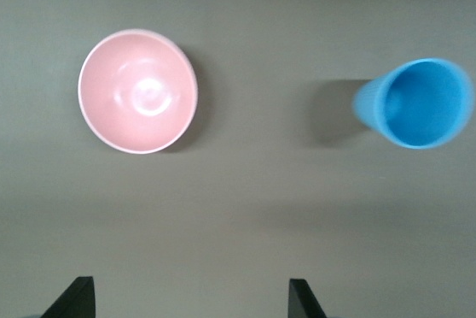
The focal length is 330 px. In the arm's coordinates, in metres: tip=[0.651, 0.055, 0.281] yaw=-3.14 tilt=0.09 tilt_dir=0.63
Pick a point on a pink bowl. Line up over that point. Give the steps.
Pink bowl: at (138, 87)
Spot straight below the gripper: (222, 174)
Gap right in the picture ≈ -0.101 m
Gap up in the picture ≈ 0.114 m
Picture right, in the arm's axes = (cos(yaw), sin(yaw)) = (cos(-3.14), sin(-3.14)) = (-1.000, -0.002)
Picture up, in the arm's axes = (-sin(yaw), cos(yaw)) = (0.002, -1.000)
Move = gap right × picture right + gap up × picture up = -0.101 × (-1.000, -0.002) + 0.114 × (0.002, -1.000) = (0.101, -0.114) m
Target = tip + move = (0.651, 0.055) + (0.101, -0.114) = (0.752, -0.059) m
Length of the move = √(0.101² + (-0.114)²) = 0.152 m
Lined up before the move (within 0.02 m)? 0.152 ≥ 0.02, so no
